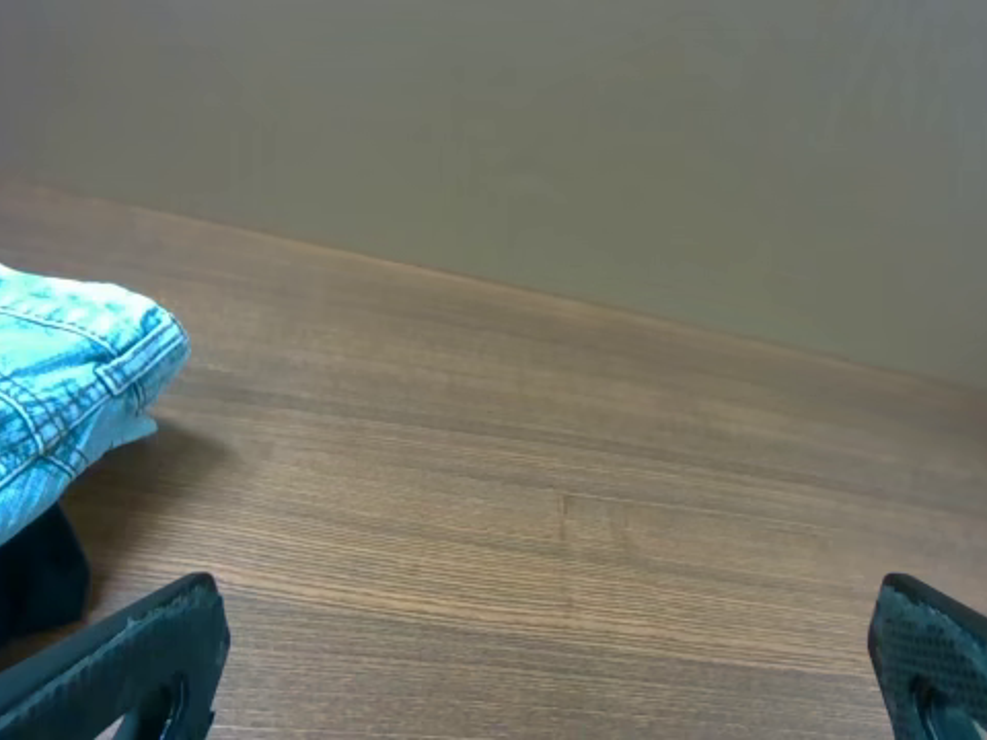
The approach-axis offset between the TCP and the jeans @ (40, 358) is 16.3 cm.
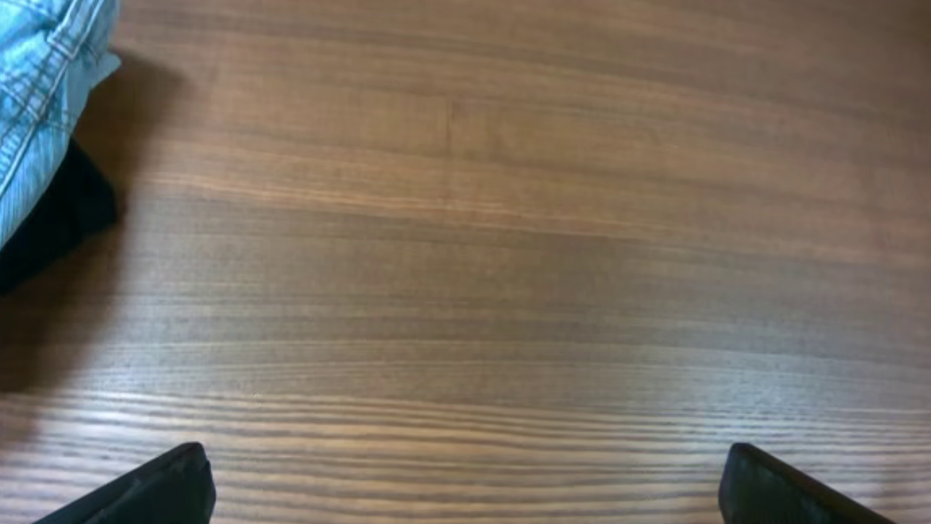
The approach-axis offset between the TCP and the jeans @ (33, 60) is 20.8 cm.
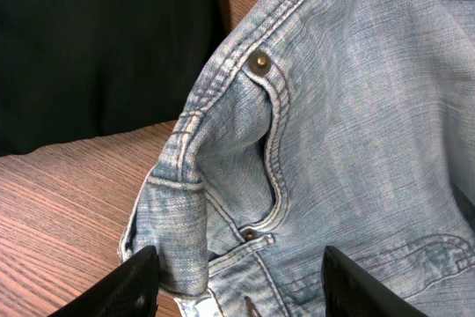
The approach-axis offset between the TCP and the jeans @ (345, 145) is 8.9 cm.
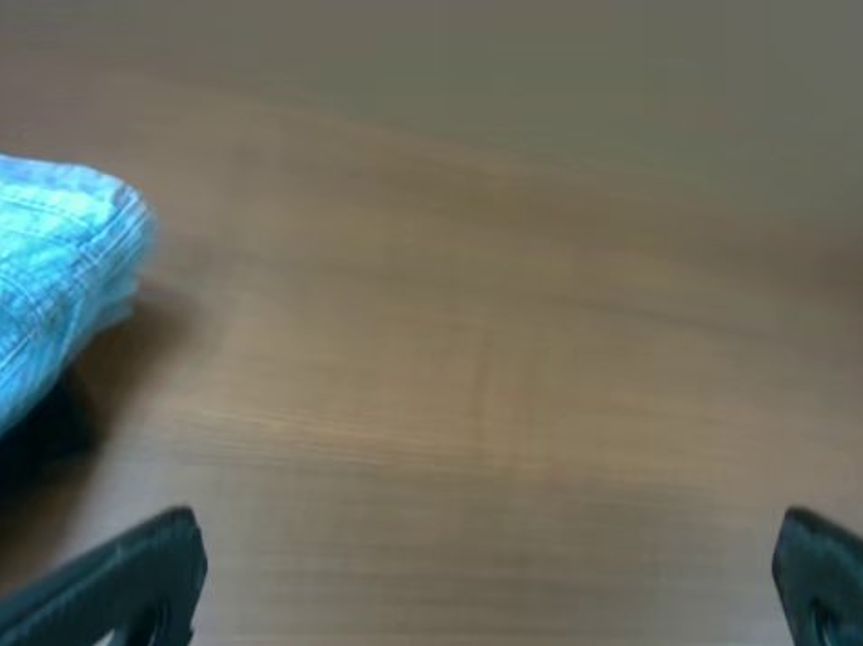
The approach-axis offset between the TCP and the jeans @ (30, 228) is 19.6 cm.
